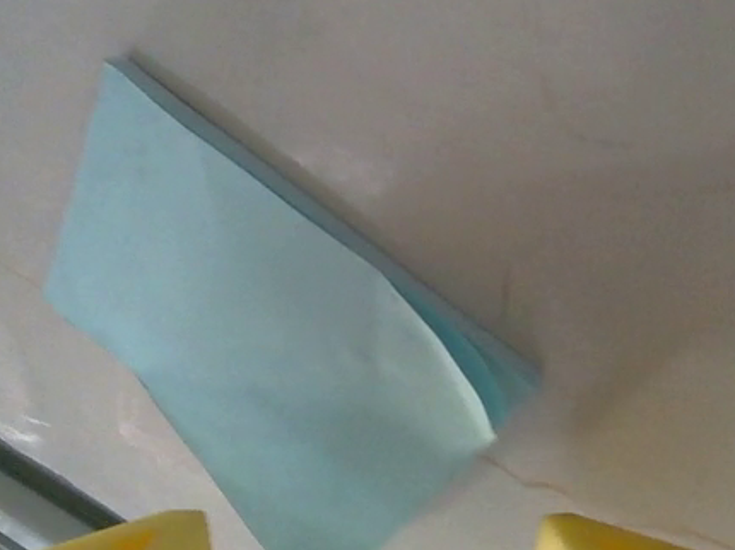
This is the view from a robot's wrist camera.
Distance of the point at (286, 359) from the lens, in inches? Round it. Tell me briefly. The point at (286, 359) lies at roughly 4 inches from the camera.
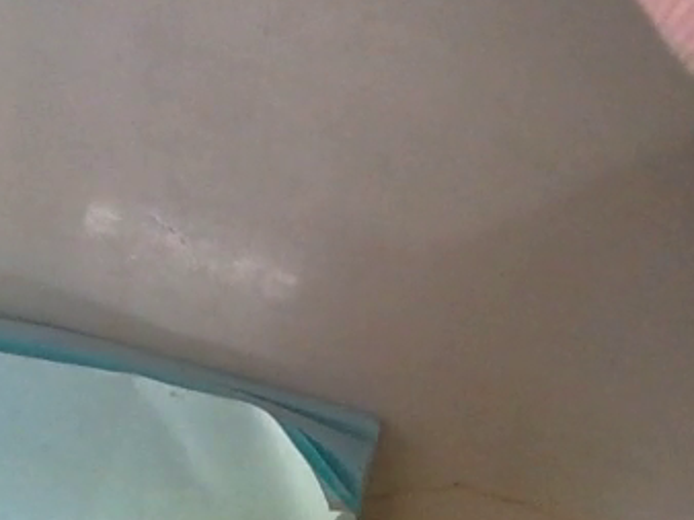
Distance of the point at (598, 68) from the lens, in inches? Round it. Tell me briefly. The point at (598, 68) lies at roughly 3 inches from the camera.
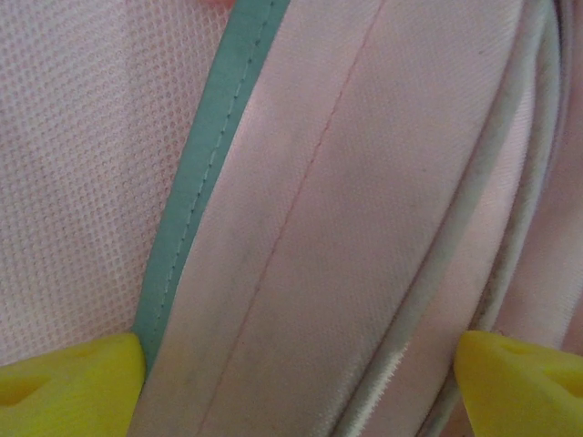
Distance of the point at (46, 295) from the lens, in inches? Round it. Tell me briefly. The point at (46, 295) lies at roughly 4 inches from the camera.
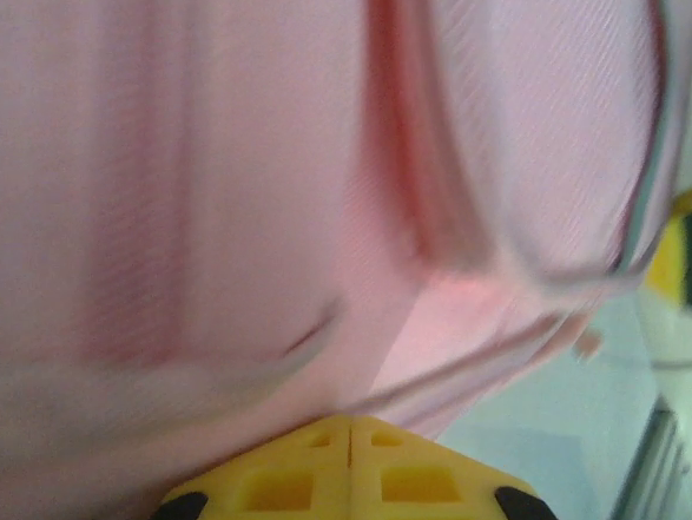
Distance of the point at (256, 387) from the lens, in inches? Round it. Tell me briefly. The point at (256, 387) lies at roughly 3 inches from the camera.
